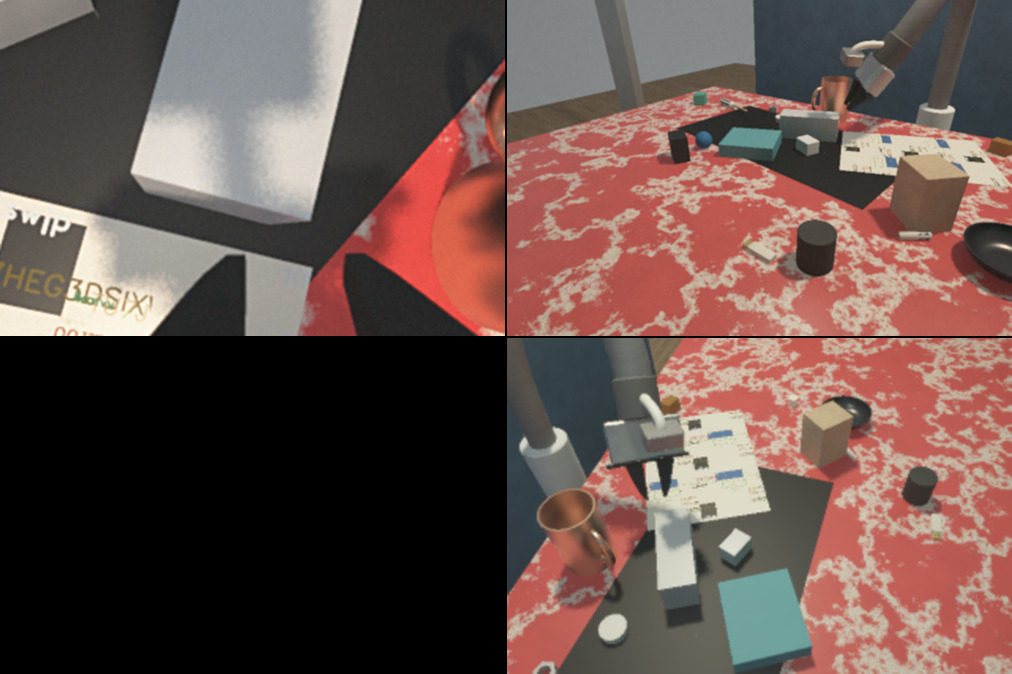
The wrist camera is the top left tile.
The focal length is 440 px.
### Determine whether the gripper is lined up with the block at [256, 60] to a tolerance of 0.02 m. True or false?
false

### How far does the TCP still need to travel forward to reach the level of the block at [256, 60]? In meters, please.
0.042

